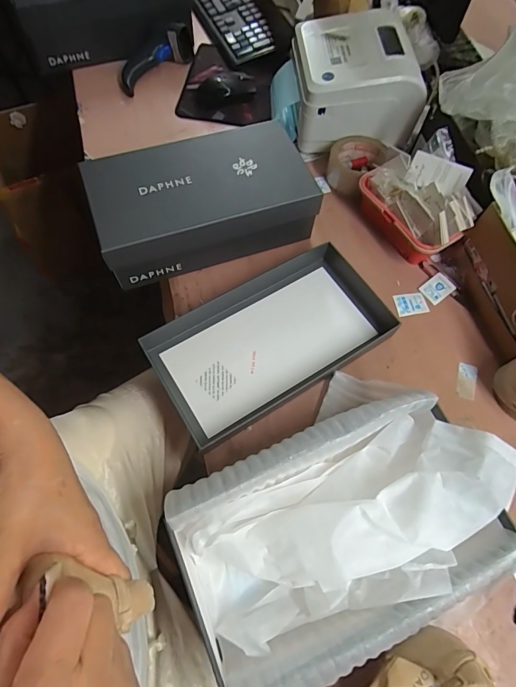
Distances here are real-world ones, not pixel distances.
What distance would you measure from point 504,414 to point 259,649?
39.4 centimetres

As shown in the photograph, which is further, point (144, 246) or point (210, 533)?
point (144, 246)

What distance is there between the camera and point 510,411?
0.492 meters

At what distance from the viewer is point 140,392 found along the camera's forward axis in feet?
1.738

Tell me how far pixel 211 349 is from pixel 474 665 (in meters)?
0.401

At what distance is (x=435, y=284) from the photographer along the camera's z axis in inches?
22.40

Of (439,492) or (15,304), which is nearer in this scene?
(439,492)

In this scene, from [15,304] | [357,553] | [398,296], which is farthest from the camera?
[15,304]

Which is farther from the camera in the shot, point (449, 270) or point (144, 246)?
point (449, 270)

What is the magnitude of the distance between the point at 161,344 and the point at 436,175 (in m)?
0.453

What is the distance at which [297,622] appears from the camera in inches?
14.10

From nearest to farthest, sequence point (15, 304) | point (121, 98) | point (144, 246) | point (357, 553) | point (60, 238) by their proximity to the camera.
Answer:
point (357, 553) → point (144, 246) → point (121, 98) → point (60, 238) → point (15, 304)

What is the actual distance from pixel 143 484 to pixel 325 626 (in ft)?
0.834

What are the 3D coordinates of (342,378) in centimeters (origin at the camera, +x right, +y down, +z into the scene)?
(10.8, 4.5, 49.4)

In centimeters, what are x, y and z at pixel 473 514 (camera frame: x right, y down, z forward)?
(19.5, 15.5, 34.7)

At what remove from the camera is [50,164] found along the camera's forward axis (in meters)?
0.957

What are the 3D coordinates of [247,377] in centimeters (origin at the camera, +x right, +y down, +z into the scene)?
(-1.4, 4.5, 50.3)

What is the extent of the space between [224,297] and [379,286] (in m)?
0.231

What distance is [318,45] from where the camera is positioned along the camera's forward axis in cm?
60.1

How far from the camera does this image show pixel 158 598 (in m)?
0.427

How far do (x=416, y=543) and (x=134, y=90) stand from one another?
828 mm

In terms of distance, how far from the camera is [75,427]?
47.4 centimetres

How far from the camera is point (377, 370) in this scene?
0.518 m
